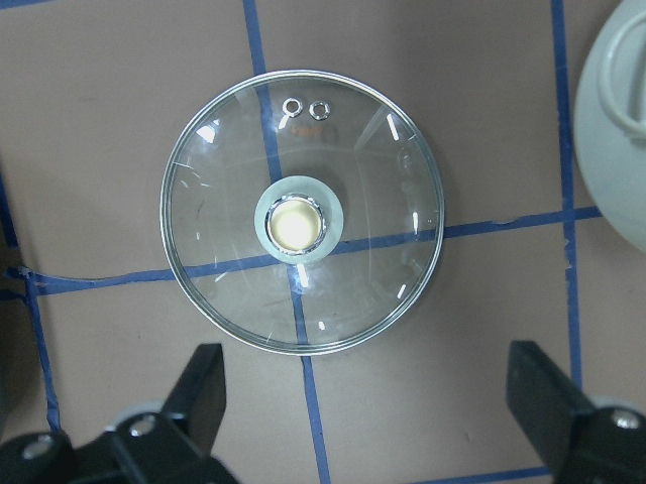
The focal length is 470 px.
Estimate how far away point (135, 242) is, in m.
0.41
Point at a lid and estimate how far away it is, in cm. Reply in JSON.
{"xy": [304, 201], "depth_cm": 34.1}
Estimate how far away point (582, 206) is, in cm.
39.6
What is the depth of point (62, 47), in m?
0.38
